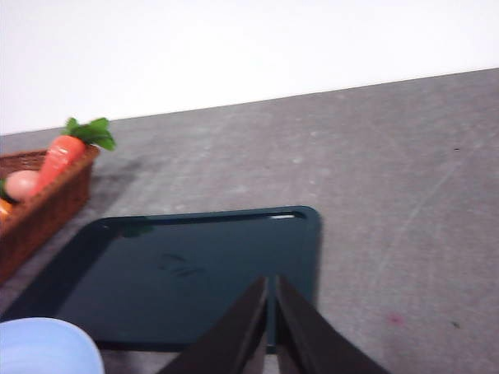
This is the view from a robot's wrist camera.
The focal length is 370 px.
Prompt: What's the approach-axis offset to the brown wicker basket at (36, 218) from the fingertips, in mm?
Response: 252mm.

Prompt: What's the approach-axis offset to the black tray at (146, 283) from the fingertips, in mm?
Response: 172mm.

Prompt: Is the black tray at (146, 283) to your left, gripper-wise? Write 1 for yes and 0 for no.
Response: 1

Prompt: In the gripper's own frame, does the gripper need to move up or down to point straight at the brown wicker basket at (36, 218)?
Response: Down.

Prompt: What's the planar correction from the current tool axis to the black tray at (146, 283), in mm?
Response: Left: 108mm, then down: 117mm.

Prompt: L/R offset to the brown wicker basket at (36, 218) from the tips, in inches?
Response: Left: 9.6in.

